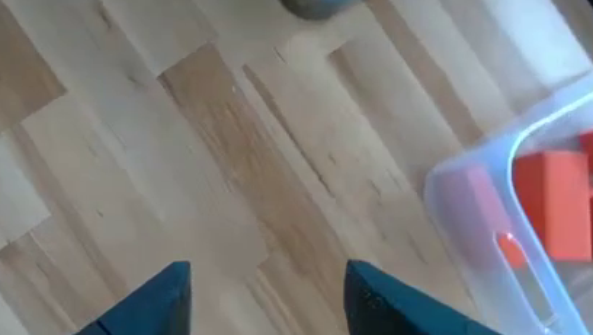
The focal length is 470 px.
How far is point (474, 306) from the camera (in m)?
0.289
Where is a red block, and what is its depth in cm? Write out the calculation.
Pixel: (550, 171)
Edges: (550, 152), (553, 258)
Apparent size = sqrt((553 - 550)^2 + (258 - 152)^2) = 106 px
Actual size ≈ 6.0 cm
Distance from the camera = focal length * actual size / apparent size = 470 * 6.0 / 106 = 26.6 cm
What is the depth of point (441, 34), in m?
0.302
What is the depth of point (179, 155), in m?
0.265
